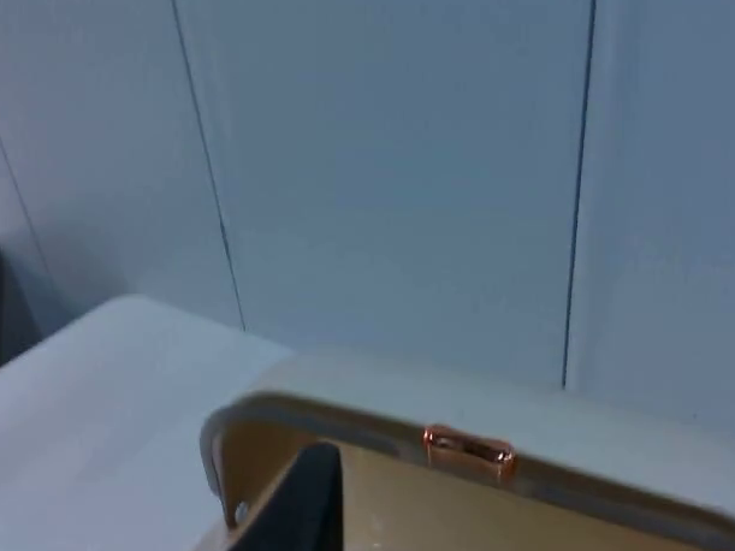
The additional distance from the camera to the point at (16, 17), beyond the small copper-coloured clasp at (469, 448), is 46 cm.
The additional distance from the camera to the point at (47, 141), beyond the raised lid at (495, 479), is 55 cm.
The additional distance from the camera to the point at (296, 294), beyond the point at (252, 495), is 32 cm.
